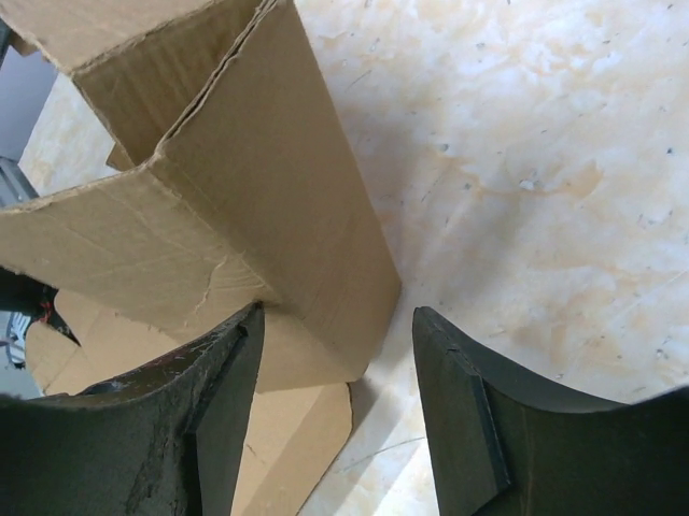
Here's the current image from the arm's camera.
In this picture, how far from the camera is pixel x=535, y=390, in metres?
0.077 metres.
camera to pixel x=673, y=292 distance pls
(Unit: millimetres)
186 millimetres.
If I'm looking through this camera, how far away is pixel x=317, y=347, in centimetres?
18.1 centimetres.
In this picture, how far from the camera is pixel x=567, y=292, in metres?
0.208 metres.
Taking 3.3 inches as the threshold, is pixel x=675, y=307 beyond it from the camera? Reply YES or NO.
YES.
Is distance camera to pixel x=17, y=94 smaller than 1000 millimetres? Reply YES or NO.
YES.
